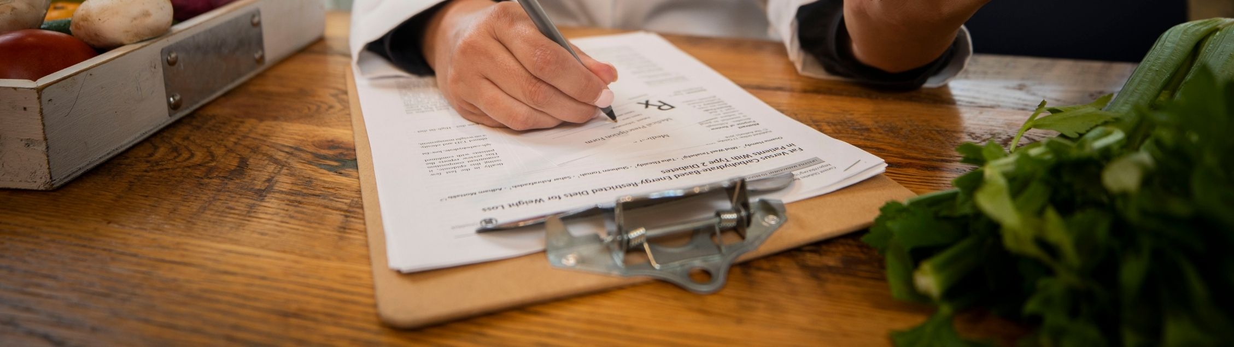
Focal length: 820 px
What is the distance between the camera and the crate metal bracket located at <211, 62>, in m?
Maybe 0.476 m.
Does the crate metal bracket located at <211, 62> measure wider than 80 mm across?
No.
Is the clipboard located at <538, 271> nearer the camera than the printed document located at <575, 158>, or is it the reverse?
The clipboard sits closer.
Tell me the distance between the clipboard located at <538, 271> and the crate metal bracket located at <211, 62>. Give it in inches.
approx 11.6 in
